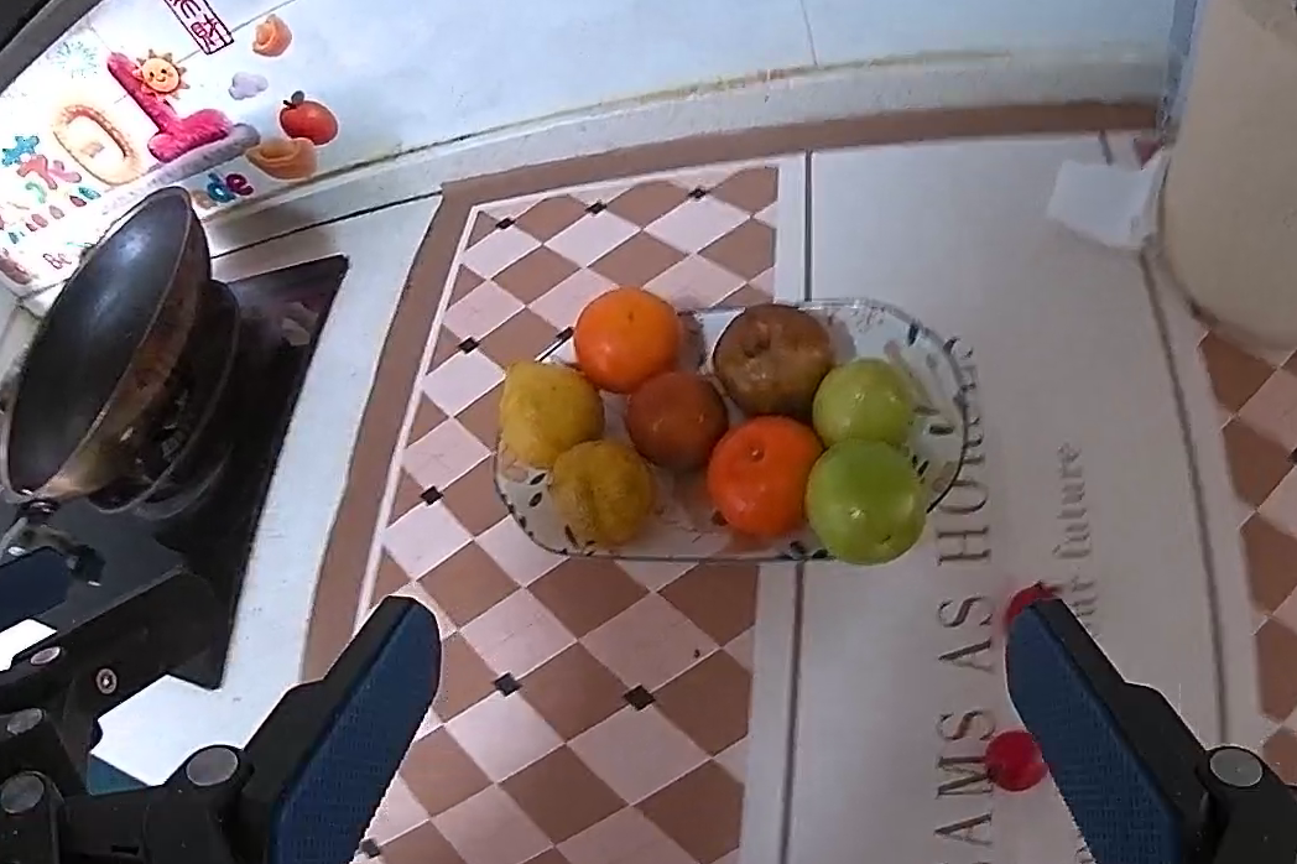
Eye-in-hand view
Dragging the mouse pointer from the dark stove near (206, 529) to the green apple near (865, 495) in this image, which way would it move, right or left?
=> Right
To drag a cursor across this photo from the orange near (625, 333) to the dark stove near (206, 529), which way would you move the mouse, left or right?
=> Left
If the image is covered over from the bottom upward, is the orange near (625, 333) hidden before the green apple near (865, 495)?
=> No
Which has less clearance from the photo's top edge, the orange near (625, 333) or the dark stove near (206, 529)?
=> The orange
